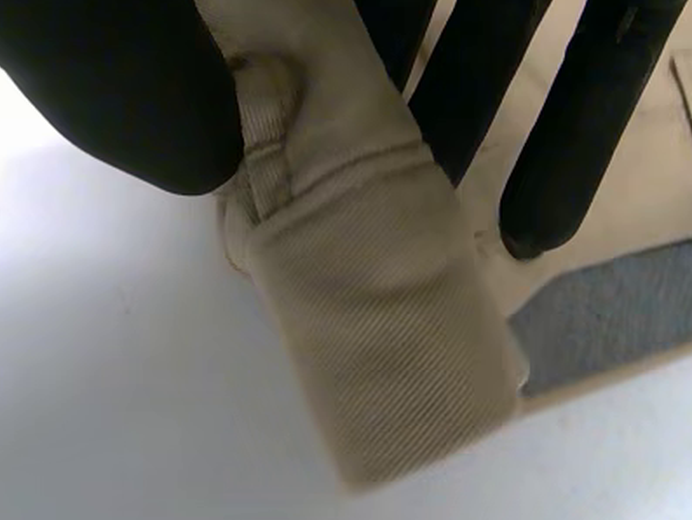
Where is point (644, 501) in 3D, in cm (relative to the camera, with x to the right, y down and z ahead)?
(7.9, 6.4, 18.7)

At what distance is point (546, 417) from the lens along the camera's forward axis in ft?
0.61

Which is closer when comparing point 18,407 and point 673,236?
point 18,407

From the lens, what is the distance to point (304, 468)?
168mm

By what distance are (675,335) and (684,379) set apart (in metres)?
0.01

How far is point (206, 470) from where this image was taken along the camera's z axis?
0.536 ft

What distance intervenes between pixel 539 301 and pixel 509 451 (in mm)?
45

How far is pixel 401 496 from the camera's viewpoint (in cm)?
17.2

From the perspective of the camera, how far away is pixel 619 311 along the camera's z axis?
0.21 m

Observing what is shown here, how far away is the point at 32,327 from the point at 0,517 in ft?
0.14

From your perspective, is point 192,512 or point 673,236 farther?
point 673,236

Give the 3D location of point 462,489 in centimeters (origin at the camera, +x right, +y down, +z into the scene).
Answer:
(2.9, 5.7, 17.5)

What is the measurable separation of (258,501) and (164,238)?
68 mm

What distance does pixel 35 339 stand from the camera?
0.16 meters

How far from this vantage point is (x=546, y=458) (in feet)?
0.59

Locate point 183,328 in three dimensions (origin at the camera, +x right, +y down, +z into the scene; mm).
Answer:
(-40, 17, 170)

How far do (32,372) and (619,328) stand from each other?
0.528 feet

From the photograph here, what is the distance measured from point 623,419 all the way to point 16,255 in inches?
6.52

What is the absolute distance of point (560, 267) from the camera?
8.11 inches

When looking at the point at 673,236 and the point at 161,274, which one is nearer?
the point at 161,274

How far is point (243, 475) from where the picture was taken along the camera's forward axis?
165 millimetres
